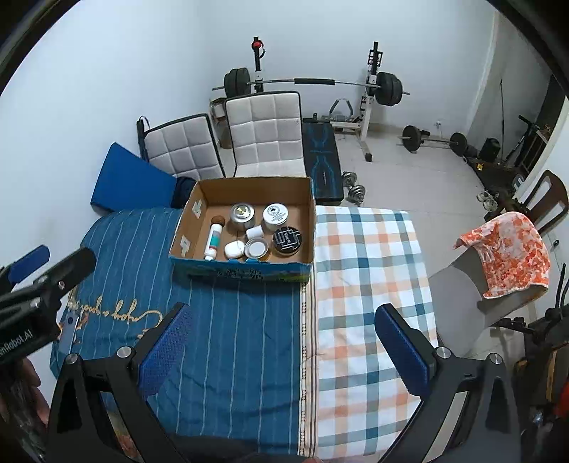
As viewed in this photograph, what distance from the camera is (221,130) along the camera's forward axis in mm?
1942

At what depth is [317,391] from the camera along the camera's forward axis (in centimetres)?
39.2

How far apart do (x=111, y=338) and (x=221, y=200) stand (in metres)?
0.560

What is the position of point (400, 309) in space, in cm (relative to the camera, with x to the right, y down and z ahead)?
(29.1, 17.0, 46.9)

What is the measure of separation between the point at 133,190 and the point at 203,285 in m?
0.633

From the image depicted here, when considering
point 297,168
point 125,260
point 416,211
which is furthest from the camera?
point 416,211

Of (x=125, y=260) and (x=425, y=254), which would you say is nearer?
(x=125, y=260)

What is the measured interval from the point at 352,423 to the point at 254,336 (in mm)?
314

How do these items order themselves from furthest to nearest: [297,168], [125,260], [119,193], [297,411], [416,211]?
[416,211], [297,168], [119,193], [125,260], [297,411]

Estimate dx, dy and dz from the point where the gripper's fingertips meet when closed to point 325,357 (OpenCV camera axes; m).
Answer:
(0.091, 0.223, 0.305)

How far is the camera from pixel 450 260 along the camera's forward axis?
4.156 feet

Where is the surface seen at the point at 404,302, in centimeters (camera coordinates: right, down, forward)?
(30.5, 15.7, 47.7)

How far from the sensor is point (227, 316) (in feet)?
1.625

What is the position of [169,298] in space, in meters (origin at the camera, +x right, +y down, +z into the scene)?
(-0.309, 0.156, 0.521)

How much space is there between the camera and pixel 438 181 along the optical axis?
169.6 centimetres

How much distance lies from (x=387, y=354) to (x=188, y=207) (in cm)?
63.2

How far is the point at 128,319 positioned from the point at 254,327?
38.0 cm

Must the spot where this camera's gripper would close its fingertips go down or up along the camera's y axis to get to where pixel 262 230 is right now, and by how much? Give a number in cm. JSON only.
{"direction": "up", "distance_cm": 6.4}

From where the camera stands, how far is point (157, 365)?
68mm

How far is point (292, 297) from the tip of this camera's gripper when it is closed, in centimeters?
39.7

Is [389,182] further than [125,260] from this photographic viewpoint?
Yes

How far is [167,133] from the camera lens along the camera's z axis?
2.920ft

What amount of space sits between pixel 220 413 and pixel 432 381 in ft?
1.654

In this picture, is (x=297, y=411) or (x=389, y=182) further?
(x=389, y=182)

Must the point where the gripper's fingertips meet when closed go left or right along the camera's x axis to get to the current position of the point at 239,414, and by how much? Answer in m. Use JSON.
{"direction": "left", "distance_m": 0.101}

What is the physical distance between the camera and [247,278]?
0.529 m

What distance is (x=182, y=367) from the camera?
1.391ft
